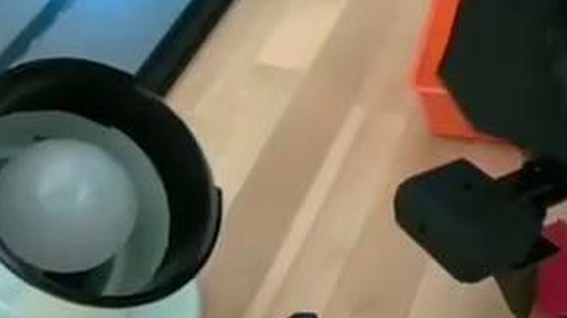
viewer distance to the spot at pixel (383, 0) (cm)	55.6
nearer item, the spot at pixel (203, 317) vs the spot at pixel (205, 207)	spot at pixel (205, 207)
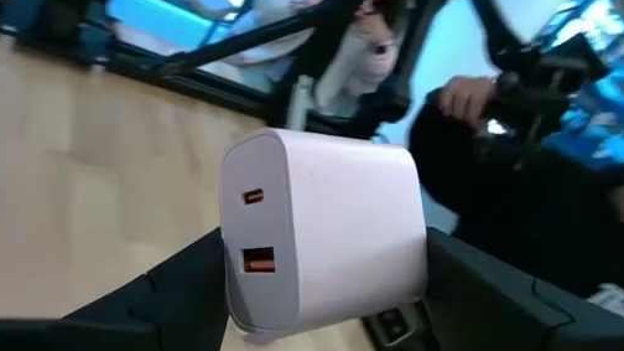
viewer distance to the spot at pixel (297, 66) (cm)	69.9
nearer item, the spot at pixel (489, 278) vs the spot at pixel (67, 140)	spot at pixel (489, 278)
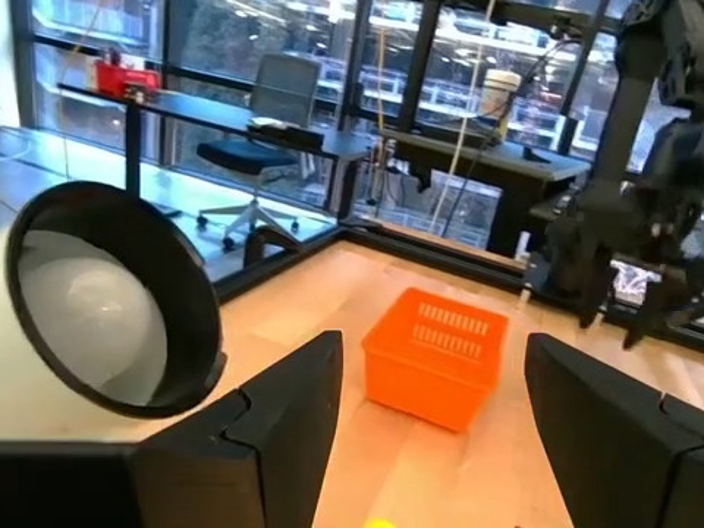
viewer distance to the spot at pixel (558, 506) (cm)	33.6
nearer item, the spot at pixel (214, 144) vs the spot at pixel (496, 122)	spot at pixel (496, 122)
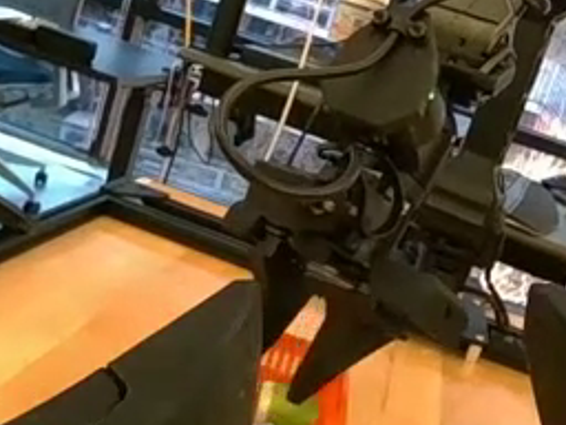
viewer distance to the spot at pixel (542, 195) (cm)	136.0
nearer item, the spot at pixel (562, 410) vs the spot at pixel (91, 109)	spot at pixel (562, 410)
